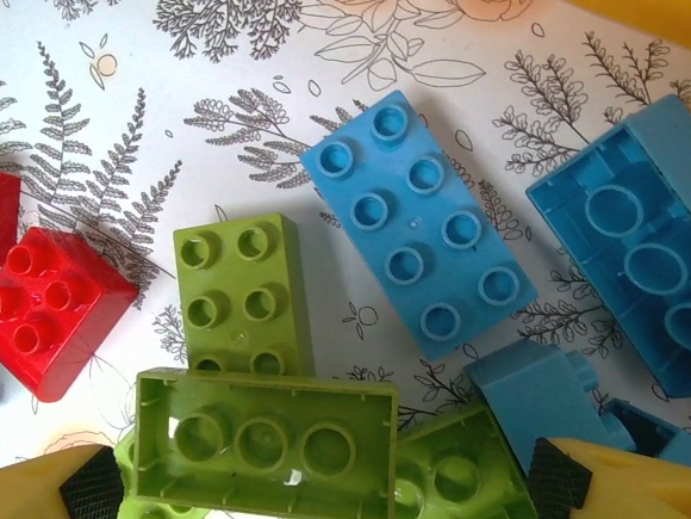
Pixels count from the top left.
Between the studs-up light green brick located at (242,292) and the red brick located at (48,310), which sits farther from the robot's fingertips? Return JSON.
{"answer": "red brick"}
Comparing the blue eight-stud brick located at (417,245) with the upturned light green brick located at (266,448), which one lies closer to the fingertips of the gripper? Return JSON.
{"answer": "upturned light green brick"}
